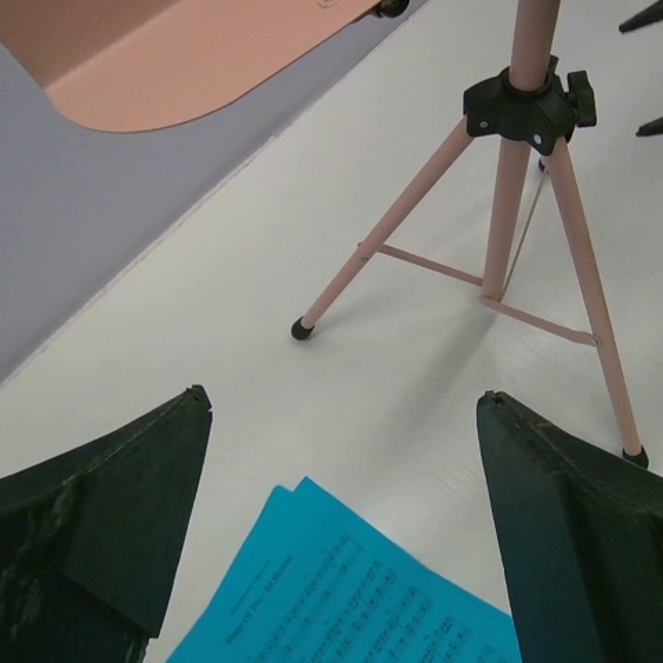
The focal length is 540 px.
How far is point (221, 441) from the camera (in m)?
0.526
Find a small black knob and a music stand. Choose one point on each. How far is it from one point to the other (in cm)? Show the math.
Small black knob: pixel (580, 95), depth ≈ 29.6 cm
Music stand: pixel (522, 104), depth ≈ 30.0 cm
Difference across the image ≈ 3.1 cm
Depth difference = 30.0 - 29.6 = 0.4 cm
Total distance = √(difference across the image² + depth difference²) = √(3.1² + 0.4²) = 3.1 cm
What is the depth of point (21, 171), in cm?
48.0
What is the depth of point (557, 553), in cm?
9.3
